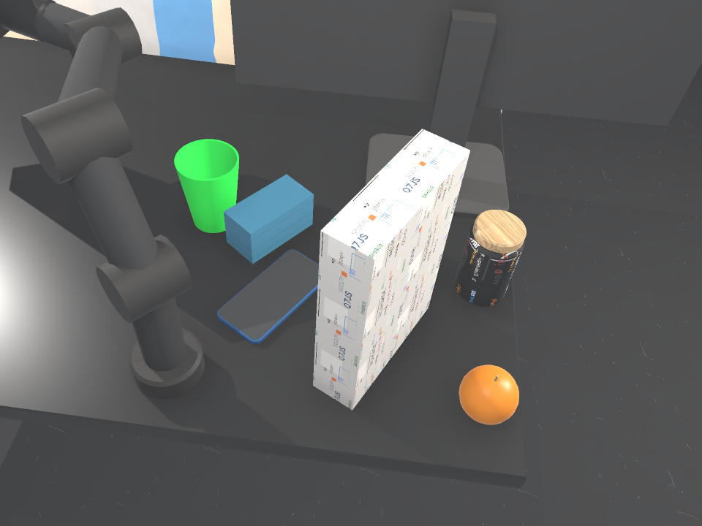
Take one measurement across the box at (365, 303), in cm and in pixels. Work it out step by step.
Real span ≈ 30.4 cm
Opposite edges: (339, 401), (408, 143)
Span in the image = √((408 - 339)² + (401 - 143)²) = 267 px
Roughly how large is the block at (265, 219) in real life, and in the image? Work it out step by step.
Real span ≈ 13.1 cm
Opposite edges: (229, 243), (308, 191)
Span in the image = √((308 - 229)² + (243 - 191)²) = 95 px
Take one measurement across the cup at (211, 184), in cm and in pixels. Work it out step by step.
Real span ≈ 7.5 cm
Opposite edges: (184, 194), (238, 176)
Span in the image = √((238 - 184)² + (194 - 176)²) = 57 px
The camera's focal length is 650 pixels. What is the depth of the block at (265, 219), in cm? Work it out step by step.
Depth = focal length × real span / span in the image = 650 × 13.1 / 95 = 89.6 cm
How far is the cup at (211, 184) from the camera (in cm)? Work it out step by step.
Depth = focal length × real span / span in the image = 650 × 7.5 / 57 = 85.5 cm
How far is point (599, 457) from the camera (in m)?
1.446
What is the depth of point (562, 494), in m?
1.385
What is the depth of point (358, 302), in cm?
60.2
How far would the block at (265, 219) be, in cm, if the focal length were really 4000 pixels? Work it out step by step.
Depth = focal length × real span / span in the image = 4000 × 13.1 / 95 = 551.6 cm
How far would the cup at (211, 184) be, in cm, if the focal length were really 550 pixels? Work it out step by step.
Depth = focal length × real span / span in the image = 550 × 7.5 / 57 = 72.4 cm
